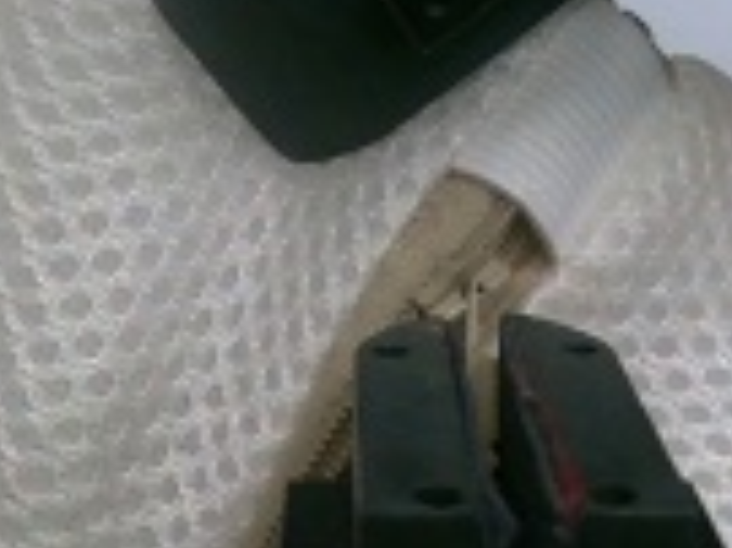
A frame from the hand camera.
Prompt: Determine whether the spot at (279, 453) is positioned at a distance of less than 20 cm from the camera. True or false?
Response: true

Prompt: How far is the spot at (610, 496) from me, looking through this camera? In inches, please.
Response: about 3.1 in

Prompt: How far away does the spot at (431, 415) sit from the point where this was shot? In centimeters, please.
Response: about 9.1 cm

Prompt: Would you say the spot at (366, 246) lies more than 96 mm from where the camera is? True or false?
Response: true

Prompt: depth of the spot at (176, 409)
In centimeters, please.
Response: about 13.3 cm

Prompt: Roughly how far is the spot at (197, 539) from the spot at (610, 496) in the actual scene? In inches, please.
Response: about 2.1 in

